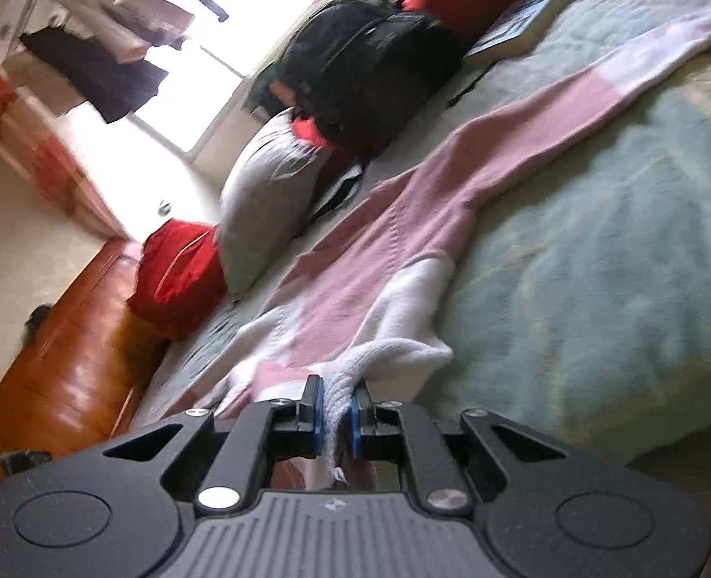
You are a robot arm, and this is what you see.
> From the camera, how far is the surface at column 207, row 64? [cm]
Close to 228.3 cm.
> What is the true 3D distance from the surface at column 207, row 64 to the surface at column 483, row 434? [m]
About 2.951 m apart.
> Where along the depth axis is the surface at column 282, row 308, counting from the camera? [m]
Close to 0.585 m.
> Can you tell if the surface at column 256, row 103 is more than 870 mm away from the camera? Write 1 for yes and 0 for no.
1
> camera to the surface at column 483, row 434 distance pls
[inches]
3.0 in.
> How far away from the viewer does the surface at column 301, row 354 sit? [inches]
The surface at column 301, row 354 sits about 17.4 in away.
